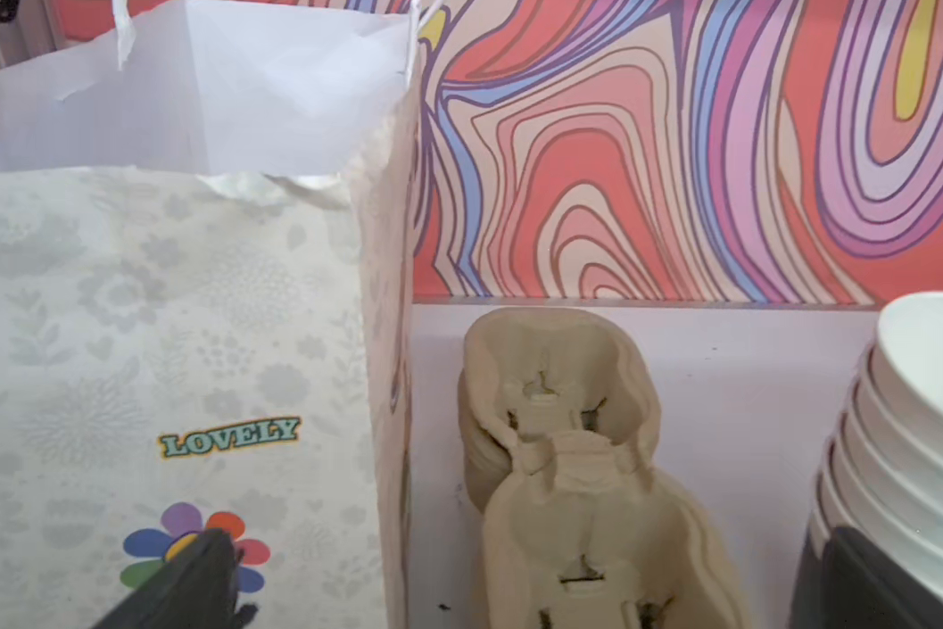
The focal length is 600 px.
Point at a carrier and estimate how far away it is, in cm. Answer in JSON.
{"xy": [593, 533], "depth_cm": 28.3}
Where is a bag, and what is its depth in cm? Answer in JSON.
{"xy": [83, 349], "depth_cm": 13.2}
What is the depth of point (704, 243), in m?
0.608
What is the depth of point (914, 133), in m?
0.578
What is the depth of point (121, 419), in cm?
14.1
